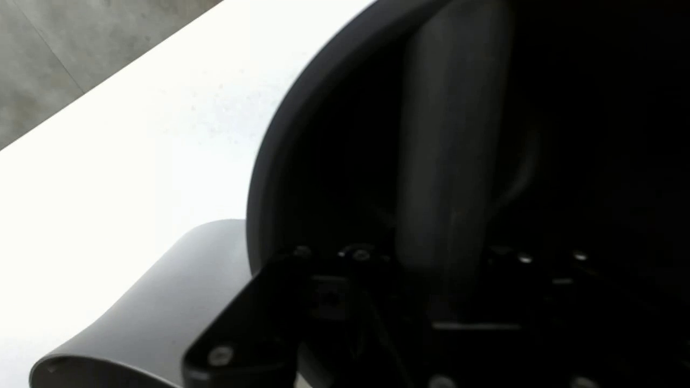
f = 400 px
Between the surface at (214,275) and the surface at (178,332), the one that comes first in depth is the surface at (178,332).
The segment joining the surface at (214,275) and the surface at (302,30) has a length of 18 cm.
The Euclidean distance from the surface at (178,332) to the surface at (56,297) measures 26 cm.
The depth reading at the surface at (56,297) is 38 cm.
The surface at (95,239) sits 36 cm from the camera.
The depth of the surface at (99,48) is 118 cm.
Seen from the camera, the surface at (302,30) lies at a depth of 28 cm.
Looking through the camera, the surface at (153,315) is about 22 cm away.
